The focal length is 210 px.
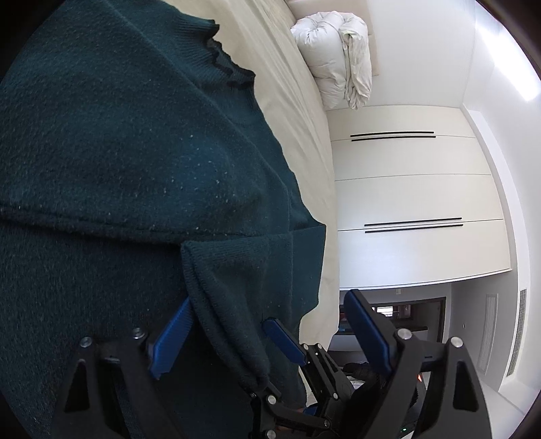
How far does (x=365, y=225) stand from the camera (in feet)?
5.268

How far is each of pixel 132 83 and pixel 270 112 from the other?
254mm

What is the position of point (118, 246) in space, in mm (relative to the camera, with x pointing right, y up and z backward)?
(-68, -6, -74)

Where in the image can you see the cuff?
(216, 270)

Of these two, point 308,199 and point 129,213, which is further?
point 308,199

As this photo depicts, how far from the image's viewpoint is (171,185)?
100mm

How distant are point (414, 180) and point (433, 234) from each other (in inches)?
20.67

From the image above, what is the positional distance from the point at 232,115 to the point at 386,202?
1.749 metres

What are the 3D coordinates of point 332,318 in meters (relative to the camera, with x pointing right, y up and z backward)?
(0.234, -0.325, -0.705)

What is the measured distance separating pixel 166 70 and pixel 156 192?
0.090 meters

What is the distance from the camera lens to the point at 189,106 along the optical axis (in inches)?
4.46

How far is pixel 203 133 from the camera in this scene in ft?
0.416

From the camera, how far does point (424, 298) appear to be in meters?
2.243

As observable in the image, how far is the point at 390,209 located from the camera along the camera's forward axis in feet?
5.046

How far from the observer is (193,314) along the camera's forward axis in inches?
3.86

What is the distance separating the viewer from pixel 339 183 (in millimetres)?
1792

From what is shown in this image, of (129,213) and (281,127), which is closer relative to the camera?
(129,213)

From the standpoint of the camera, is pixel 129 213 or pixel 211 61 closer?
pixel 129 213
